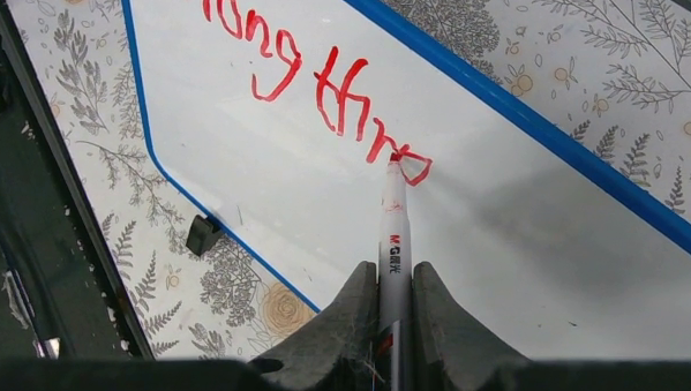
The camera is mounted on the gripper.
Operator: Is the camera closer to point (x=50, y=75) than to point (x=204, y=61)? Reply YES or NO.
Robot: NO.
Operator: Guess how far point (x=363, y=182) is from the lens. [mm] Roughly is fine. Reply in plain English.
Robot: Point (x=363, y=182) appears at a camera distance of 216 millimeters.
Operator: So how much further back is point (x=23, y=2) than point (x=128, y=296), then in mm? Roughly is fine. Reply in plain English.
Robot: Seen from the camera, point (x=23, y=2) lies further off than point (x=128, y=296) by about 58 millimeters.
